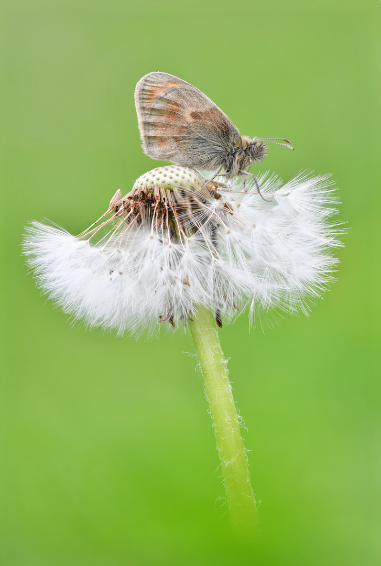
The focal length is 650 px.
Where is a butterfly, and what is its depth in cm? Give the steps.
Pixel: (192, 128)
Edges: (134, 94), (258, 186)
Span in the image = √((258 - 134)² + (186 - 94)²) = 154 px
Real span ≈ 2.2 cm
Depth = focal length × real span / span in the image = 650 × 2.2 / 154 = 9.3 cm
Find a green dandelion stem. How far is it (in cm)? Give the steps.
Pixel: (225, 418)
Edges: (201, 306), (247, 525)
Span in the image = √((247 - 201)² + (525 - 306)²) = 224 px
Real span ≈ 2.9 cm
Depth = focal length × real span / span in the image = 650 × 2.9 / 224 = 8.4 cm
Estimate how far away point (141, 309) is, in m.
0.09
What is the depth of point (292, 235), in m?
0.10
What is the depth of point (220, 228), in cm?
9.2
